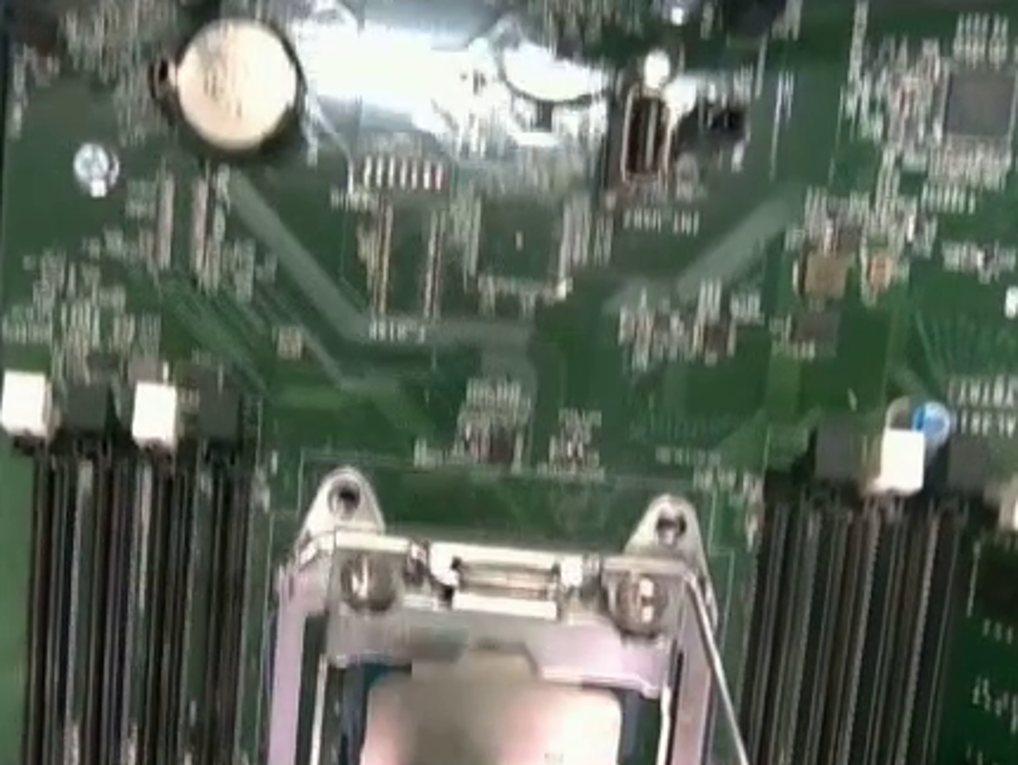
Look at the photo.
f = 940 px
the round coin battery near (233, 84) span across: 2.2 cm
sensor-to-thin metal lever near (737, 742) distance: 16.5 cm
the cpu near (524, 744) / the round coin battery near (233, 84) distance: 12.0 cm
